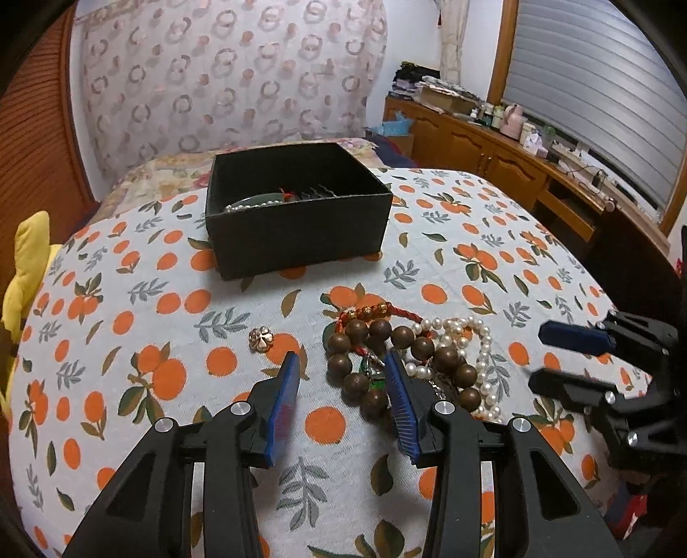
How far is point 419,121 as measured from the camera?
5.195 ft

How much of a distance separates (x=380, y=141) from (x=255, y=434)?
158.0 cm

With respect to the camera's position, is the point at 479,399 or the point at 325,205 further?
the point at 325,205

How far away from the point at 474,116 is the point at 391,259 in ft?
6.020

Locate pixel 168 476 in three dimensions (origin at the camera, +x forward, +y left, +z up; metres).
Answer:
(0.045, 0.045, -0.048)

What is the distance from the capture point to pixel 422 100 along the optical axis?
59.07 inches

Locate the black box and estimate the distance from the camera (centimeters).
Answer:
[296,232], 17.3 centimeters

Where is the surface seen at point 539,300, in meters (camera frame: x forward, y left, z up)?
(0.206, -0.190, -0.008)

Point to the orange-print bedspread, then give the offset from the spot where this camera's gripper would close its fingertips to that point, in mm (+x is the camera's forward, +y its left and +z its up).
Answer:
(129, 335), offset (8, 150, 5)

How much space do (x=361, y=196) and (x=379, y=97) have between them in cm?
229.6

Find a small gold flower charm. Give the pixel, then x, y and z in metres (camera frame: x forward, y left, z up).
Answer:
(261, 338), at (0.152, 0.049, -0.028)

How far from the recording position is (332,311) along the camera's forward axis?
174 mm

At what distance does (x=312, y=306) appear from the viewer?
176 millimetres

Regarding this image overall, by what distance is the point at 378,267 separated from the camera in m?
0.208

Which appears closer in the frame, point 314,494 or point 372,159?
point 314,494

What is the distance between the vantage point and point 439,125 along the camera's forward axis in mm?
1444

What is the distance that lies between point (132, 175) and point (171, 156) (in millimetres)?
246

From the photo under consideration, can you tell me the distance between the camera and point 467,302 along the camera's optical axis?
0.634 ft

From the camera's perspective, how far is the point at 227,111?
1.444 m

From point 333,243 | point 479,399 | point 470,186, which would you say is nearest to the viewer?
point 479,399
